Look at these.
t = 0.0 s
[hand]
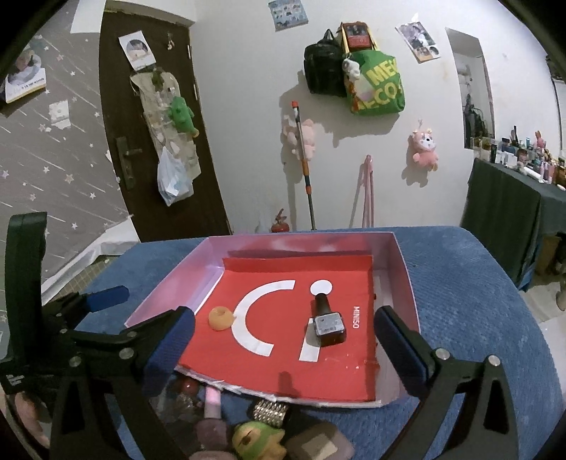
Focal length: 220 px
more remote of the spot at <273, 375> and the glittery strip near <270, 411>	spot at <273, 375>
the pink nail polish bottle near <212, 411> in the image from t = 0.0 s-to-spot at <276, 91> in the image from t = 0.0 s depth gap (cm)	92.6
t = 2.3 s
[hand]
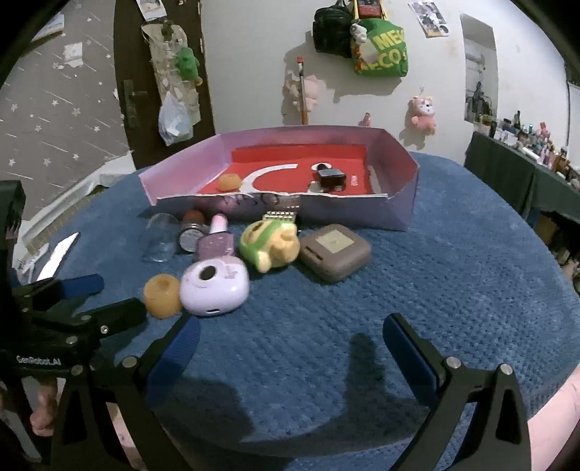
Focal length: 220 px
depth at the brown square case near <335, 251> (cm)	16.0
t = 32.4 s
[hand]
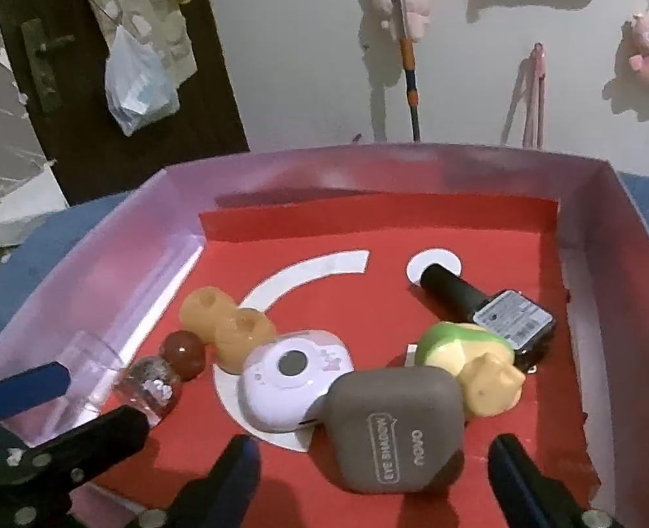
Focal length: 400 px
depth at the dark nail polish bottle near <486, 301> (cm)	17.8
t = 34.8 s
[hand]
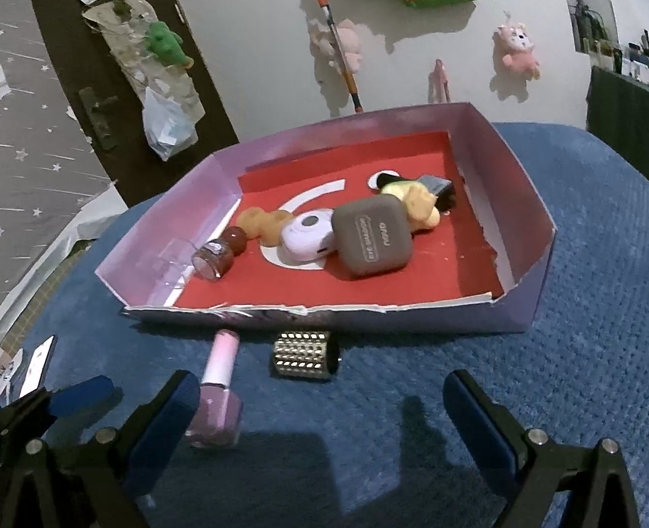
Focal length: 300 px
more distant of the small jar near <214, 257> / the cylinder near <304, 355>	small jar
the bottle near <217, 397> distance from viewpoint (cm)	14.4
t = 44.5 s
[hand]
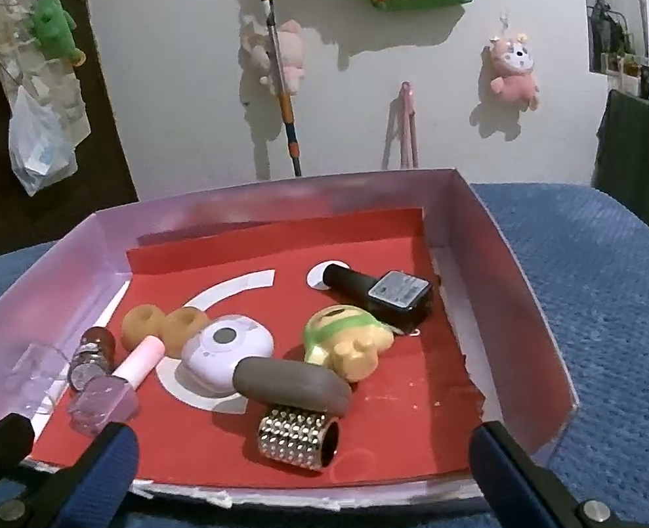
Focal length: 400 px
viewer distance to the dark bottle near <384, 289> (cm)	24.3
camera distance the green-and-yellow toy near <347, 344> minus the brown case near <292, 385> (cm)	2.8
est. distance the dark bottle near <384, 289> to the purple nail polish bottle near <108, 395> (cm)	17.3
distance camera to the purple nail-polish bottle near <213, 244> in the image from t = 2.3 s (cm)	17.9
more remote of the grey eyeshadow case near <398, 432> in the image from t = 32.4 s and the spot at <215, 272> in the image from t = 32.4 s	spot at <215, 272> in the image from t = 32.4 s
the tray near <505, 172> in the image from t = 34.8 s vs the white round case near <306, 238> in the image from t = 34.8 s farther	white round case
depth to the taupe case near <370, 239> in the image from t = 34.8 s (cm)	18.8
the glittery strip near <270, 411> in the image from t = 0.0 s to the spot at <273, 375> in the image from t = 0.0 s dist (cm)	5.5
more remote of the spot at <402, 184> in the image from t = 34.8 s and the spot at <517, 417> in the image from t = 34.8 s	spot at <402, 184> in the image from t = 34.8 s
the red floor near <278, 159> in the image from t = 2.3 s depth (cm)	38.8
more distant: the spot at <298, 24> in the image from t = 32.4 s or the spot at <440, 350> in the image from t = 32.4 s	spot at <298, 24> in the image from t = 32.4 s
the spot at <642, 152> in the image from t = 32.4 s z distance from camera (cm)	98.1
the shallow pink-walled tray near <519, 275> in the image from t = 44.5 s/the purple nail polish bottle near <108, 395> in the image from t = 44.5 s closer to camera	shallow pink-walled tray
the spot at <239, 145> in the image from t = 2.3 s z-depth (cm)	39.2
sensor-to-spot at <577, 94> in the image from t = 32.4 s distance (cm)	98.7
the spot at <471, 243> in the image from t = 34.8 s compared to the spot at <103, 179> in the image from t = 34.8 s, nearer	spot at <471, 243> in the image from t = 34.8 s
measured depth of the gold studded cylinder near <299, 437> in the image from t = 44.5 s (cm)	15.6
